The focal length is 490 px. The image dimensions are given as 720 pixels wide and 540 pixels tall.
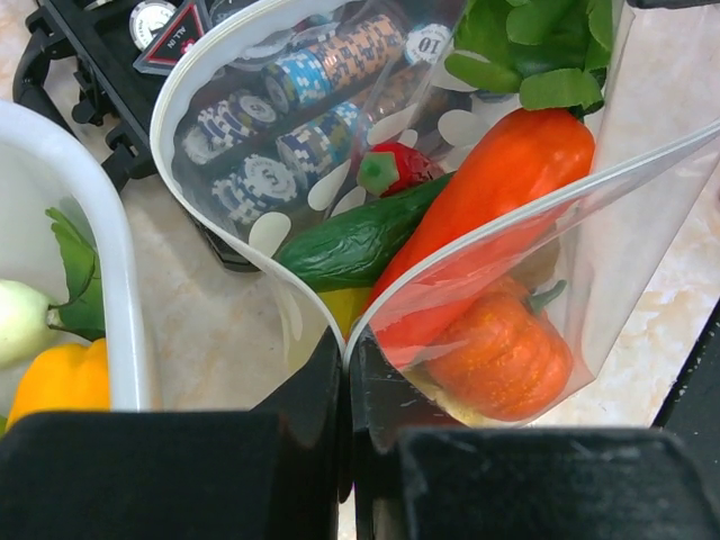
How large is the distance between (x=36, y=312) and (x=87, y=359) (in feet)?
0.166

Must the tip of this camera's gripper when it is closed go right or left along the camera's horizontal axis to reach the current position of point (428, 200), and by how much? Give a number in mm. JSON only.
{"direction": "right", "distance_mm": 33}

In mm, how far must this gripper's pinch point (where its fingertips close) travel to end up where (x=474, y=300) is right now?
67

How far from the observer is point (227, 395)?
0.304 meters

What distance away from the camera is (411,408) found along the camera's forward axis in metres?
0.084

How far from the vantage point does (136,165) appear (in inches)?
12.05

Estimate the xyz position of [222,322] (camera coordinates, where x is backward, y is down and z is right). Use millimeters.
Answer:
(-321, 35, -92)

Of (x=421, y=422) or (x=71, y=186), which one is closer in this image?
(x=421, y=422)

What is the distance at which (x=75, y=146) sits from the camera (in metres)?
0.192

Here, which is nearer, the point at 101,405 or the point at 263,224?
the point at 101,405

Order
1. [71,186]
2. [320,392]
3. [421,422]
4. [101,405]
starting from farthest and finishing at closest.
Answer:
[101,405] → [71,186] → [320,392] → [421,422]

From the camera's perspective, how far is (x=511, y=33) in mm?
175

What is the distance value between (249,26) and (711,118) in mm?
447

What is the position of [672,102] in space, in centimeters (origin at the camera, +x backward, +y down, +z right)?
(-44.1, -15.1, 28.2)

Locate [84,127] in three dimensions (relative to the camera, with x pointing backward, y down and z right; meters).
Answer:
(-0.349, -0.104, -0.201)

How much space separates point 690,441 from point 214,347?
0.324 metres

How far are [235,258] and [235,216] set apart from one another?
26 millimetres

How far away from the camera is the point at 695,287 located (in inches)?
14.80

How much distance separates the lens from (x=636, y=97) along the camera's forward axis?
17.23 inches

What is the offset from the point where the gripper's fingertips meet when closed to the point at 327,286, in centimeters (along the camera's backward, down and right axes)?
(-6.0, -1.2, -1.1)

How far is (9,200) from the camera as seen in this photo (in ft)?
0.761

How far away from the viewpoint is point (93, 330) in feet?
0.891

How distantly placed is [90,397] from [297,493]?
0.234m

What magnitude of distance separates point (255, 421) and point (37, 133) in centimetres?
21.1

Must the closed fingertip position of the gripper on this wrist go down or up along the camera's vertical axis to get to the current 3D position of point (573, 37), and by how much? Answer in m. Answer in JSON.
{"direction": "up", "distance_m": 0.101}

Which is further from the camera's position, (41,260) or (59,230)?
(41,260)

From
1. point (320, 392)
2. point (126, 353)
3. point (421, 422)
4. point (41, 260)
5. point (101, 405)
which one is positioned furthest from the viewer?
point (41, 260)
